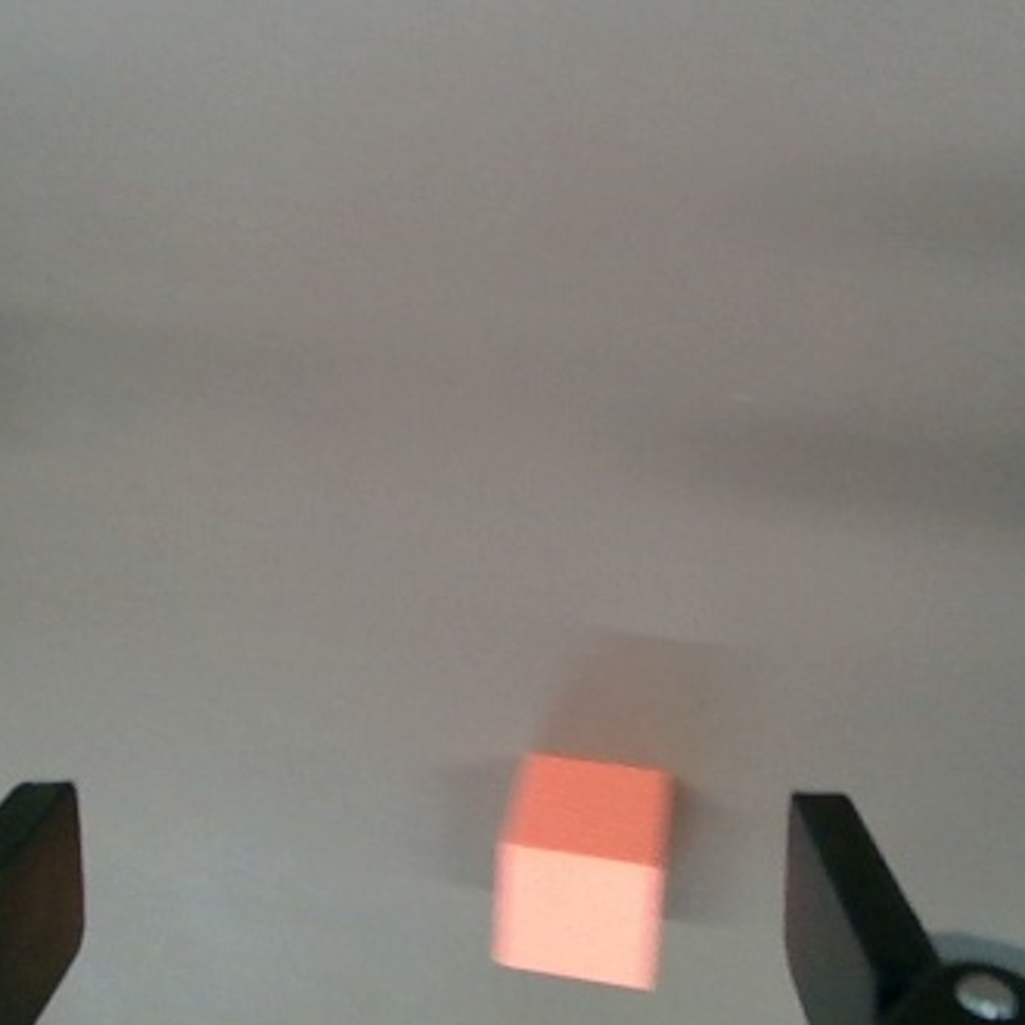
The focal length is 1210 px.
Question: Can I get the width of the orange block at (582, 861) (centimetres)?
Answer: 6.6 cm.

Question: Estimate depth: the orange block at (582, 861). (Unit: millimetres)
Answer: 468 mm.

